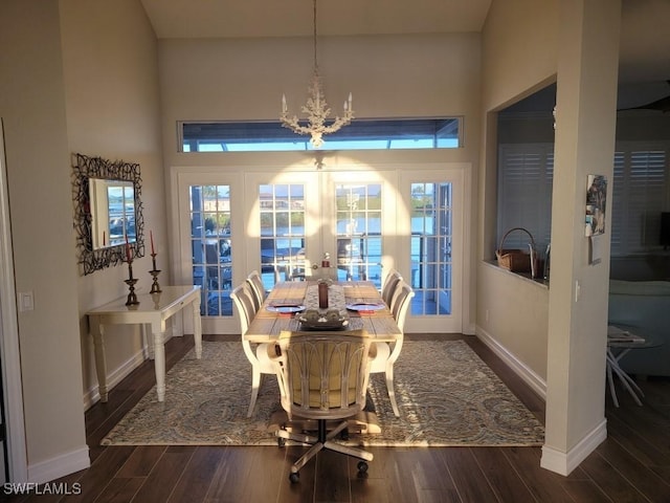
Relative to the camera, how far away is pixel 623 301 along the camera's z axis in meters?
4.23

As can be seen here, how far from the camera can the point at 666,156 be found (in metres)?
6.43

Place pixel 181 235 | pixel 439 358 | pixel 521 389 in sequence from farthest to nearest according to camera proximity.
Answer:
pixel 181 235 → pixel 439 358 → pixel 521 389

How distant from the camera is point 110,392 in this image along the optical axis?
13.8ft

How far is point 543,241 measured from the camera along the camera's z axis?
668cm

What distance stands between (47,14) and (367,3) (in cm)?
355

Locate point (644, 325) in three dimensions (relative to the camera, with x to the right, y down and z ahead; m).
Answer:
(2.62, 0.63, 4.19)

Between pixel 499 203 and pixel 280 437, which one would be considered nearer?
pixel 280 437

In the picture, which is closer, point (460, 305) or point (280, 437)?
point (280, 437)

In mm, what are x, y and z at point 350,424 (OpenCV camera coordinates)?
(104, 1190, 3395)

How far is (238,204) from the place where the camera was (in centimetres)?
591

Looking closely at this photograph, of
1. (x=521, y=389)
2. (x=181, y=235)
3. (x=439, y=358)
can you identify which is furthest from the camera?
(x=181, y=235)

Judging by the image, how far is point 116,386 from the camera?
4.36 metres

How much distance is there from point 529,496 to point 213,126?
16.2 ft

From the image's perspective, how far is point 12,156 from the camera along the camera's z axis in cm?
265

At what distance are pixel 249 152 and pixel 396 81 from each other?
1.90 meters

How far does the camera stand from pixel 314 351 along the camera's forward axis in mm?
2643

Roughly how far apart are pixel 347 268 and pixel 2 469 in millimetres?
3967

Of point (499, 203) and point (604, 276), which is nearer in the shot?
point (604, 276)

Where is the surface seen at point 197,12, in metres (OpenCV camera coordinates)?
(-1.51, -2.62, 5.41)

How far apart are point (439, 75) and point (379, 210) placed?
1688mm

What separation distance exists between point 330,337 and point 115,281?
273cm

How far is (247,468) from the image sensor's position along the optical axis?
2959mm
